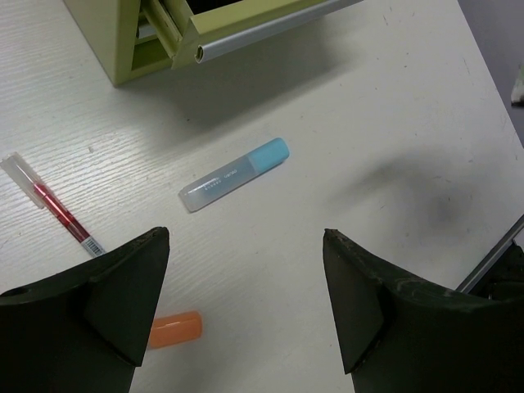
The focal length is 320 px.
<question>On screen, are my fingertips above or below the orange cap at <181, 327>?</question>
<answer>above</answer>
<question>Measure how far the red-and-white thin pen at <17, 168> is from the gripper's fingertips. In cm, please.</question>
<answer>20.5</answer>
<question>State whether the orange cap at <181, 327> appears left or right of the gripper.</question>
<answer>left</answer>
